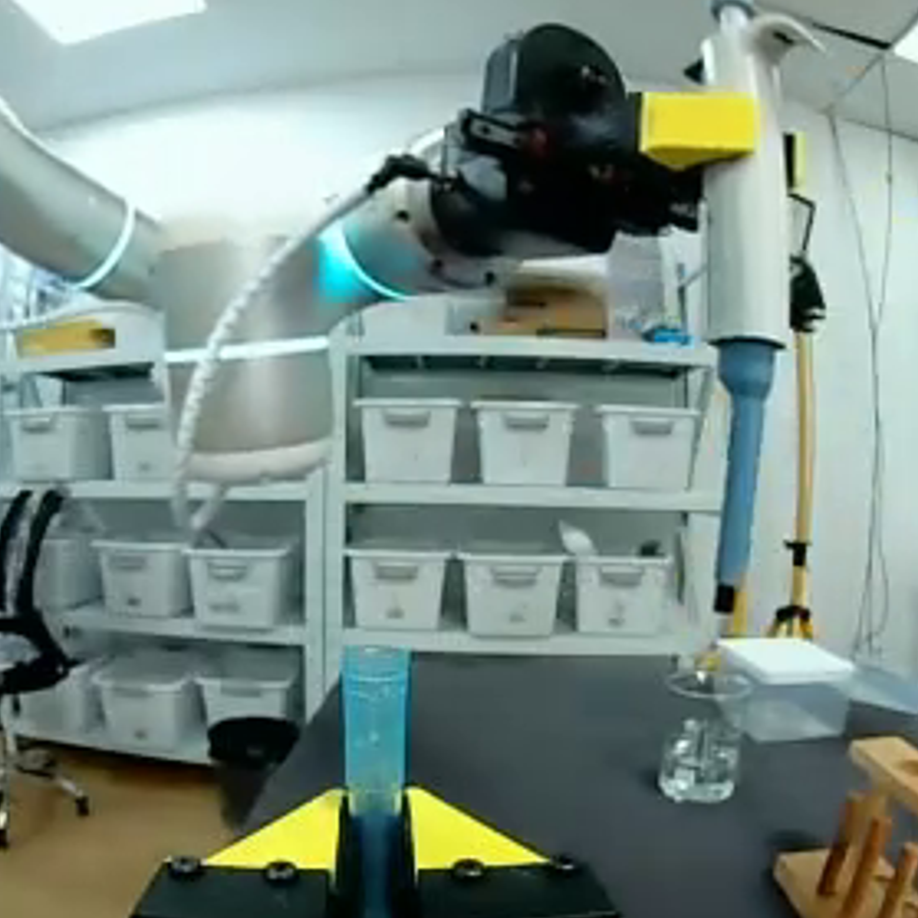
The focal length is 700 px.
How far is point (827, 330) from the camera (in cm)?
217.5
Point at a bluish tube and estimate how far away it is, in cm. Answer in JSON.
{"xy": [741, 360], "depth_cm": 19.2}
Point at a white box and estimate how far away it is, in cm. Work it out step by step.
Pixel: (521, 432)
Opposite edges: (482, 444), (567, 444)
Size in pixels = 567 − 482 = 85 px
Physical size ≈ 24.0 cm
Depth = focal length × physical size / size in pixels = 700 × 24.0 / 85 = 197.6 cm
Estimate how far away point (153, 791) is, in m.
2.01
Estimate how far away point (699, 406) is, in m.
2.09
